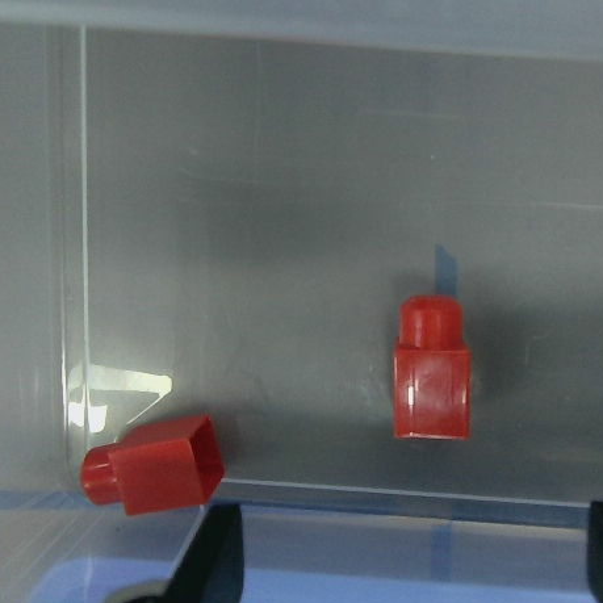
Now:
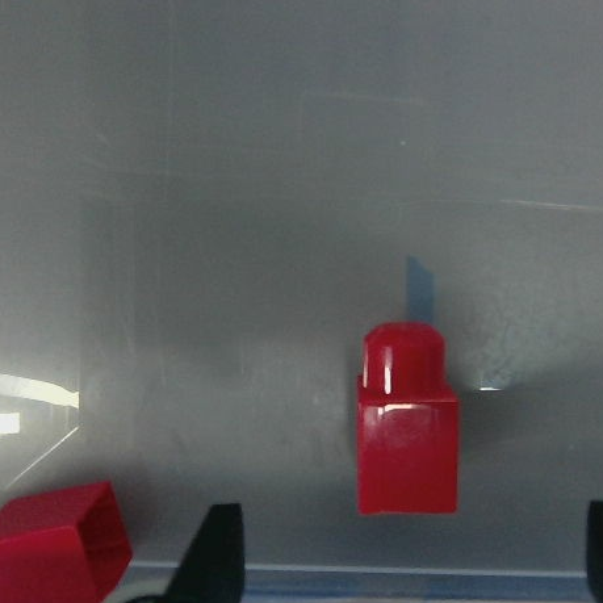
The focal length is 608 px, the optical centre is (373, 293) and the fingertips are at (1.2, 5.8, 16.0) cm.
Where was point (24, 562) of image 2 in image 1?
[152, 465]
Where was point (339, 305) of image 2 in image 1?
[382, 282]
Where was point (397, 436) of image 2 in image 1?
[424, 380]
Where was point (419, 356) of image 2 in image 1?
[442, 320]
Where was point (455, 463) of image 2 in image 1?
[467, 399]
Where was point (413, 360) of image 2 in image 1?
[437, 323]
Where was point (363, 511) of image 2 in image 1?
[397, 434]
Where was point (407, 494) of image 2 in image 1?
[431, 422]
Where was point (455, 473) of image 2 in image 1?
[467, 407]
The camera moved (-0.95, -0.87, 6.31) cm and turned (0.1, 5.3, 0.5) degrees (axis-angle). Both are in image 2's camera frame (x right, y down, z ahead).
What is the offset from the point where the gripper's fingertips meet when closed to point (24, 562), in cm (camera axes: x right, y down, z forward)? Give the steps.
In image 1: (152, 465)
Lens distortion: small
Corrected for the turn = (152, 465) rotated by (-0.1, -5.3, -0.5) degrees = (87, 475)
Shift in y = 475 − 562 = -87 px
Pixels from centre = 475 − 293 = 182 px
Depth = (focal length × move down − pixels from centre × move ahead) ÷ shift = (608 × (-0.87) − 182 × 6.31) ÷ (-87) = (-528.96 − 1148.42) ÷ (-87) = -1677.38 ÷ (-87) = 19.3 cm
Right of the camera = (x − centre x) × depth ÷ focal length = (24 − 373) × 19.3 ÷ 608 = -11.1 cm
Down from the camera = (y − centre y) × depth ÷ focal length = (562 − 293) × 19.3 ÷ 608 = 8.5 cm
From the fingertips = (right, down, depth) − fingertips = (-11.1, 8.5, 19.3) − (1.2, 5.8, 16.0) = (-12.3, 2.7, 3.3) cm
Between the fingers? no
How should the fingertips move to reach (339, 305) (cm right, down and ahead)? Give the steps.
In image 1: (382, 282)
Lens distortion: small
Corrected for the turn = (382, 282) rotated by (-0.1, -5.3, -0.5) degrees = (326, 283)
Shift in y = 283 − 305 = -22 px
Pixels from centre = 283 − 293 = -10 px
Depth = (focal length × move down − pixels from centre × move ahead) ÷ shift = (608 × (-0.87) − (-10) × 6.31) ÷ (-22) = (-528.96 − (-63.1)) ÷ (-22) = -465.86 ÷ (-22) = 21.2 cm
Right of the camera = (x − centre x) × depth ÷ focal length = (339 − 373) × 21.2 ÷ 608 = -1.2 cm
Down from the camera = (y − centre y) × depth ÷ focal length = (305 − 293) × 21.2 ÷ 608 = 0.4 cm
From the fingertips = (right, down, depth) − fingertips = (-1.2, 0.4, 21.2) − (1.2, 5.8, 16.0) = (-2.4, -5.4, 5.2) cm
Between the fingers? no
